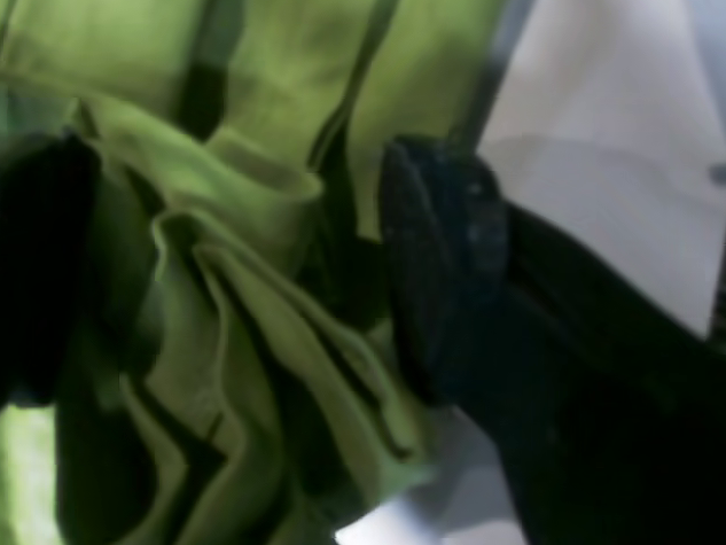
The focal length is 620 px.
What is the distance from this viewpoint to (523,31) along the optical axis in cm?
15.5

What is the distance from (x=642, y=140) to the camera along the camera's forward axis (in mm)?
157

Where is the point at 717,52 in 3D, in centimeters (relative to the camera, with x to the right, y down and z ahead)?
(8.0, -5.1, 15.7)

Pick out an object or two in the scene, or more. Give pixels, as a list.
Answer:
- t-shirt (229, 10)

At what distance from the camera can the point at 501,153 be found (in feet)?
0.52

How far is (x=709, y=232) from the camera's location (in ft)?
0.53

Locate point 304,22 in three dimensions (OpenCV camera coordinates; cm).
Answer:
(-1.2, -5.2, 12.7)

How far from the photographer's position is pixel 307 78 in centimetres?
12.7

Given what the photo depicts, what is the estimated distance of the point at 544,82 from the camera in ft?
0.51

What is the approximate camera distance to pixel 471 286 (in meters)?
0.08

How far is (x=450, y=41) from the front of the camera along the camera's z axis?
13.3 centimetres
